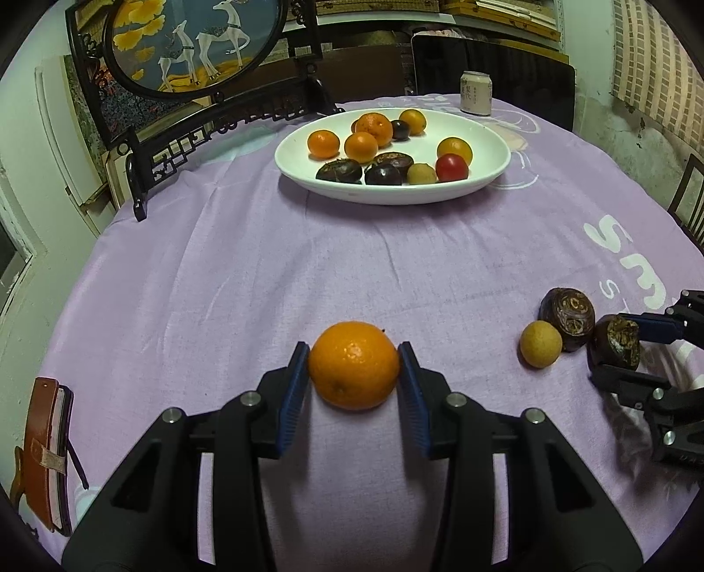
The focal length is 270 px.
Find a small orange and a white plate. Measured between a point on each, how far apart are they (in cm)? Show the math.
Small orange: at (353, 360), depth ≈ 10.0 cm
White plate: at (492, 155), depth ≈ 24.3 cm
Gap across the image ≈ 22.3 cm
Depth gap = 24.3 - 10.0 = 14.3 cm
Total distance = √(gap across the image² + depth gap²) = √(22.3² + 14.3²) = 26.5 cm
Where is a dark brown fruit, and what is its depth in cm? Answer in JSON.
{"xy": [566, 308], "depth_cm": 11.8}
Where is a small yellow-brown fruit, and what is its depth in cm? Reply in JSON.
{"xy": [541, 342], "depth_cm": 11.0}
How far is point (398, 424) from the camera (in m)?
0.11
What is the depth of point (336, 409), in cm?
12.2
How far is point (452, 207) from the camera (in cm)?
21.5
